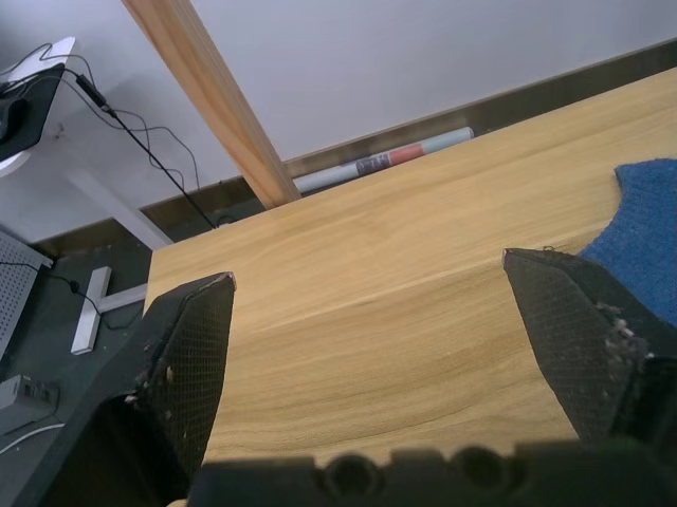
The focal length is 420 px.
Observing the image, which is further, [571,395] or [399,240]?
[399,240]

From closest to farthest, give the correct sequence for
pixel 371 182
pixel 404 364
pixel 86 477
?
pixel 86 477, pixel 404 364, pixel 371 182

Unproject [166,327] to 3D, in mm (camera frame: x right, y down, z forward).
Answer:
(-30, 13, 71)

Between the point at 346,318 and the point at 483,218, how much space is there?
11.0 centimetres

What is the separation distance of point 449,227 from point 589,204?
8.4cm

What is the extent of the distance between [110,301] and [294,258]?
3.645 ft

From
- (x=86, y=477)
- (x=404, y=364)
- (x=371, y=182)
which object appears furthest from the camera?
(x=371, y=182)

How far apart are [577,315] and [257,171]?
0.316 metres

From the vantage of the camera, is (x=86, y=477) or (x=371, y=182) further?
(x=371, y=182)

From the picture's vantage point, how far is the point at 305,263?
11.64 inches

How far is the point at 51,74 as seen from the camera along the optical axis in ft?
2.609

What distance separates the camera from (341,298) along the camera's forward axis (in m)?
0.269

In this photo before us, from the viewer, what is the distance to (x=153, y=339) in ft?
0.227

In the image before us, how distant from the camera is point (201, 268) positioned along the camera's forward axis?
327 millimetres

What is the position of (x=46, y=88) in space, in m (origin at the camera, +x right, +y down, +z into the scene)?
(-0.562, -0.313, 0.772)

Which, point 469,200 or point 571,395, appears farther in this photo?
point 469,200

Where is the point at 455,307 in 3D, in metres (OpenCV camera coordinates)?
(0.065, 0.032, 0.239)

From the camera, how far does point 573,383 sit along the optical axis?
0.077 m

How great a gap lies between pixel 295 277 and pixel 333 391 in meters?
0.088

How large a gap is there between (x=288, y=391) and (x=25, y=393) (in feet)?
3.852

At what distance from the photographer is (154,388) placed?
0.218 ft

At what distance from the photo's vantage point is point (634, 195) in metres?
0.233

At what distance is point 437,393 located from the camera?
21.6 centimetres
